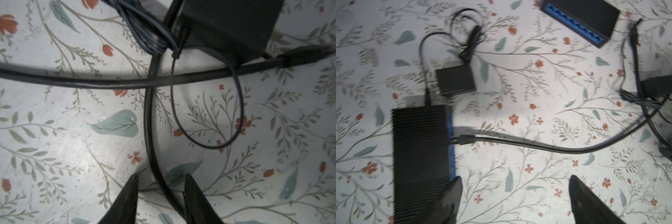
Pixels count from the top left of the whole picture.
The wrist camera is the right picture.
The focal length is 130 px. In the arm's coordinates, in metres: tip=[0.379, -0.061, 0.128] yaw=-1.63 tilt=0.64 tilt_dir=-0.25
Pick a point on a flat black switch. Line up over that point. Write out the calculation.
Flat black switch: at (581, 16)
Going straight down, the gripper lands at: (504, 155)
Error right in the image: about 0.134 m
Error up in the image: about 0.223 m
Image right, in the arm's axes = (cos(yaw), sin(yaw)) = (cos(-1.63), sin(-1.63)) = (-0.059, -0.998)
Image up, in the arm's axes = (-sin(yaw), cos(yaw)) = (0.998, -0.059)
Move = error right * image right + error up * image up = 0.134 * (-0.059, -0.998) + 0.223 * (0.998, -0.059) = (0.215, -0.147) m
Goal = tip + move = (0.379, -0.061) + (0.215, -0.147) = (0.594, -0.208) m
Distance to move = sqrt(0.215^2 + (-0.147)^2) = 0.260 m
Lined up before moving (within 0.02 m)? 0.260 >= 0.02, so no
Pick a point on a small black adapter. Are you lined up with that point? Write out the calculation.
Small black adapter: at (454, 78)
Going straight down, the gripper lands at: (504, 155)
Error right in the image: about -0.075 m
Error up in the image: about 0.108 m
Image right, in the arm's axes = (cos(yaw), sin(yaw)) = (cos(-1.63), sin(-1.63)) = (-0.059, -0.998)
Image up, in the arm's axes = (-sin(yaw), cos(yaw)) = (0.998, -0.059)
Move = error right * image right + error up * image up = -0.075 * (-0.059, -0.998) + 0.108 * (0.998, -0.059) = (0.112, 0.068) m
Goal = tip + move = (0.379, -0.061) + (0.112, 0.068) = (0.491, 0.007) m
Distance to move = sqrt(0.112^2 + 0.068^2) = 0.131 m
Lined up (within 0.02 m)? 0.131 >= 0.02, so no
